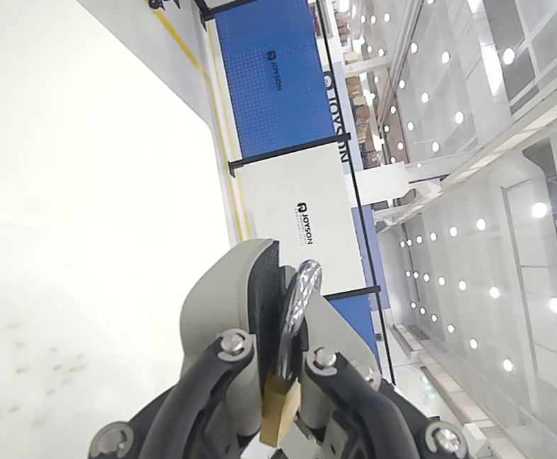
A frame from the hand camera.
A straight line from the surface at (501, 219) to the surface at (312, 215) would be 6.283 m long.
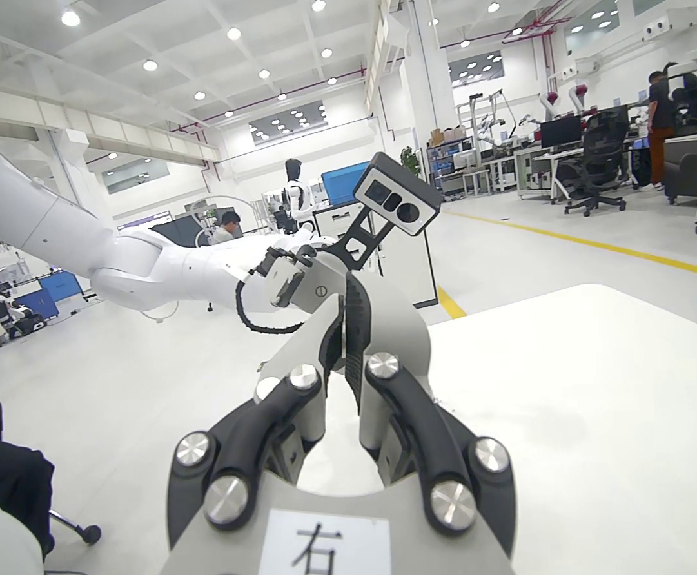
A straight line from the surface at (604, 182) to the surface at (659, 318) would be 4.539 m long.
